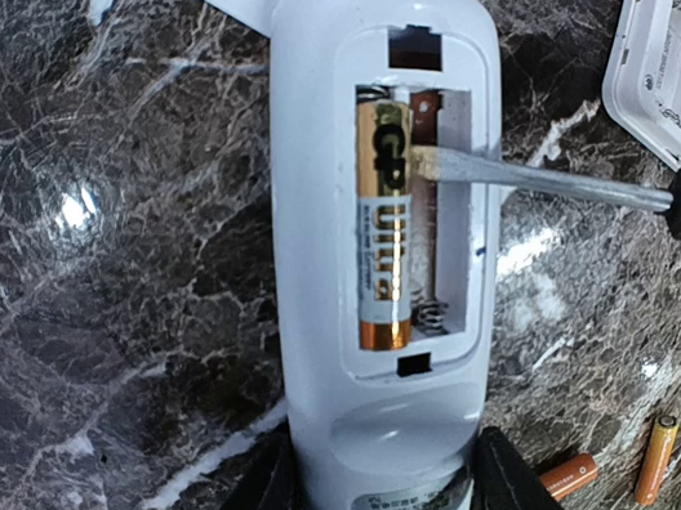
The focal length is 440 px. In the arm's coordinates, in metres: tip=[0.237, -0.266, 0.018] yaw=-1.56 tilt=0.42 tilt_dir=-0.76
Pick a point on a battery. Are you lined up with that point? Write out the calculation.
Battery: pixel (384, 241)
Where the gripper would land: (387, 450)
Gap right in the image ≈ -0.004 m
Gap up in the image ≈ 0.052 m
Image right, in the arm's axes = (cos(yaw), sin(yaw)) = (cos(-1.56), sin(-1.56)) = (0.011, -1.000)
Image up, in the arm's axes = (-sin(yaw), cos(yaw)) = (1.000, 0.011)
Move = gap right * image right + gap up * image up = -0.004 * (0.011, -1.000) + 0.052 * (1.000, 0.011) = (0.052, 0.005) m
New position = tip + move = (0.237, -0.266) + (0.052, 0.005) = (0.289, -0.261) m
Distance to move = sqrt(0.052^2 + 0.005^2) = 0.052 m
Lined up (within 0.02 m)? 0.052 >= 0.02, so no
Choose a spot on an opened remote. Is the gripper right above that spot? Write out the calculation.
Opened remote: pixel (378, 48)
Where the gripper would land: (387, 450)
Gap right in the image ≈ -0.004 m
Gap up in the image ≈ 0.083 m
Image right, in the arm's axes = (cos(yaw), sin(yaw)) = (cos(-1.56), sin(-1.56)) = (0.011, -1.000)
Image up, in the arm's axes = (-sin(yaw), cos(yaw)) = (1.000, 0.011)
Move = gap right * image right + gap up * image up = -0.004 * (0.011, -1.000) + 0.083 * (1.000, 0.011) = (0.083, 0.005) m
New position = tip + move = (0.237, -0.266) + (0.083, 0.005) = (0.320, -0.261) m
Distance to move = sqrt(0.083^2 + 0.005^2) = 0.083 m
Lined up (within 0.02 m)? 0.083 >= 0.02, so no
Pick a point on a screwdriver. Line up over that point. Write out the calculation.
Screwdriver: pixel (556, 182)
Where the gripper would land: (387, 450)
Gap right in the image ≈ 0.025 m
Gap up in the image ≈ 0.062 m
Image right, in the arm's axes = (cos(yaw), sin(yaw)) = (cos(-1.56), sin(-1.56)) = (0.011, -1.000)
Image up, in the arm's axes = (-sin(yaw), cos(yaw)) = (1.000, 0.011)
Move = gap right * image right + gap up * image up = 0.025 * (0.011, -1.000) + 0.062 * (1.000, 0.011) = (0.062, -0.024) m
New position = tip + move = (0.237, -0.266) + (0.062, -0.024) = (0.299, -0.290) m
Distance to move = sqrt(0.062^2 + (-0.024)^2) = 0.066 m
Lined up already (within 0.02 m)? 0.066 >= 0.02, so no
